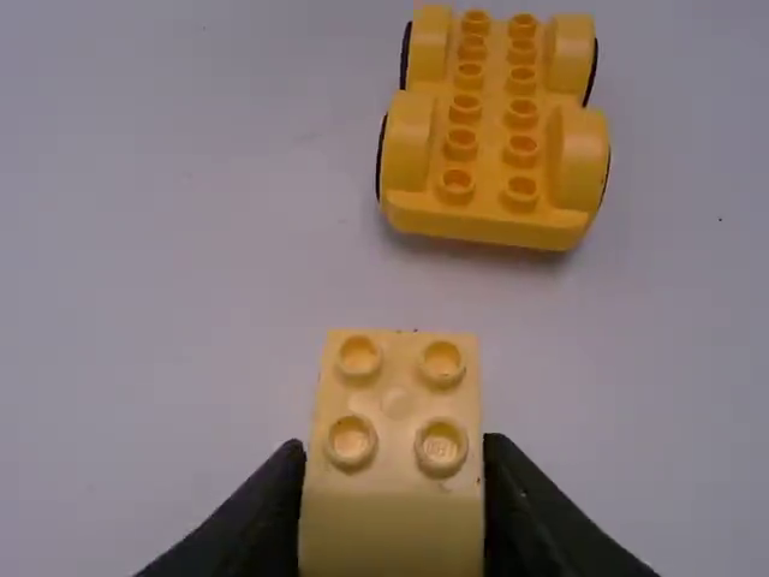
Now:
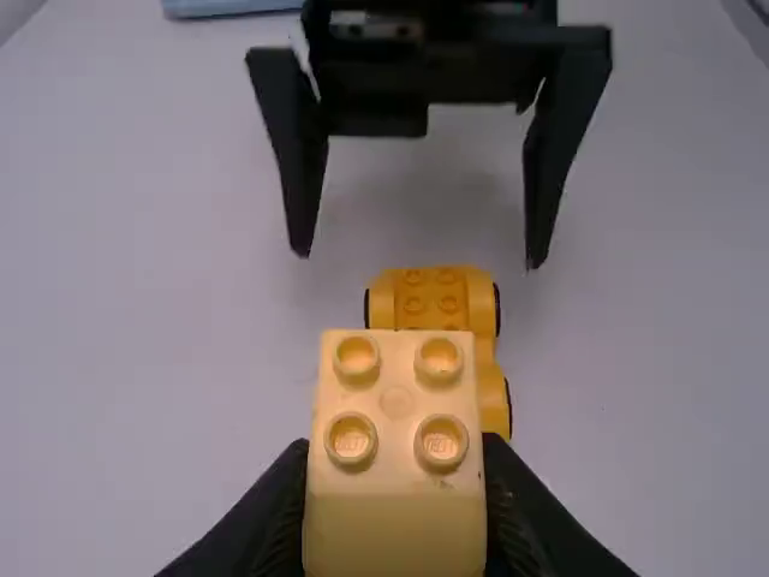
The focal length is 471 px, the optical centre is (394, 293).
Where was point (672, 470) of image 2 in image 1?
out of view
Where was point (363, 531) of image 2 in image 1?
moved
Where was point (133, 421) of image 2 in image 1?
[58, 151]
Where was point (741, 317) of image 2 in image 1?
out of view
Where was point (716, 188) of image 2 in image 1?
out of view
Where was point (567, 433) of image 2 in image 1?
[668, 241]
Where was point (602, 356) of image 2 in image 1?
[721, 166]
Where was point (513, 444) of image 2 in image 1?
[588, 242]
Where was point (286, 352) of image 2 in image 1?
[283, 107]
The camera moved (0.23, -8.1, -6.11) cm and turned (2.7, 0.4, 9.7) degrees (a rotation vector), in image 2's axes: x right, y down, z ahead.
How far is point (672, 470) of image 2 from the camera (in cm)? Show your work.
In image 1: out of view, so can't triangulate
Estimated depth ≈ 18.6 cm
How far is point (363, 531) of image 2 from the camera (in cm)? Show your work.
In image 1: it moved, so can't triangulate
Estimated depth ≈ 8.1 cm
